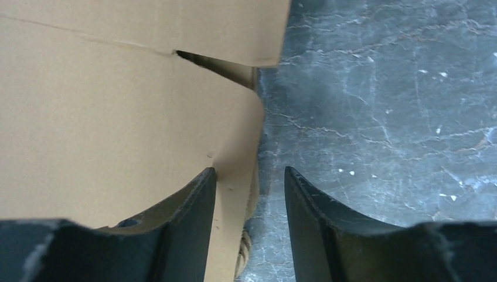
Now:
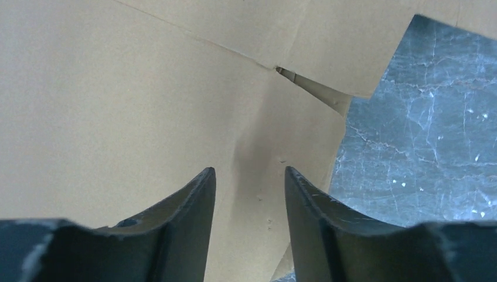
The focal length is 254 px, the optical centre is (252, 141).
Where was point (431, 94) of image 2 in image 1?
[370, 58]
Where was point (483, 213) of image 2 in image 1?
[454, 196]
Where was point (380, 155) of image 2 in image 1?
[319, 142]
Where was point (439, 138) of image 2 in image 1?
[387, 112]
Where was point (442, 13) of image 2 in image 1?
out of view
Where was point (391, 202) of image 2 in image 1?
[340, 194]
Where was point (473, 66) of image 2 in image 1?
[420, 11]
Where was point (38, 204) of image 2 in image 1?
hidden
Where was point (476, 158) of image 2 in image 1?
[437, 130]
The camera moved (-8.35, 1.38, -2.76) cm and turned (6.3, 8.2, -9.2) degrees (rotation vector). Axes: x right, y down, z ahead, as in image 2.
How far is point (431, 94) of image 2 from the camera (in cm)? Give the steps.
In image 1: (370, 58)
Lens distortion: small
Corrected for the turn = (370, 58) rotated by (-6.3, -8.2, 9.2) degrees = (335, 107)
Disparity in x = 335 − 431 = -96 px
Pixels from centre = 335 − 252 = 83 px
Depth = (focal length × move right − pixels from centre × move ahead) / disparity = (254 × (-8.35) − 83 × (-2.76)) / (-96) = (-2120.9 − (-229.08)) / (-96) = -1891.82 / (-96) = 19.7 cm
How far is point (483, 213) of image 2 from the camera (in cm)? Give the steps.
In image 1: (454, 196)
Lens distortion: small
Corrected for the turn = (454, 196) rotated by (-6.3, -8.2, 9.2) degrees = (394, 247)
Disparity in x = 394 − 483 = -89 px
Pixels from centre = 394 − 252 = 142 px
Depth = (focal length × move right − pixels from centre × move ahead) / disparity = (254 × (-8.35) − 142 × (-2.76)) / (-89) = (-2120.9 − (-391.92)) / (-89) = -1728.98 / (-89) = 19.4 cm
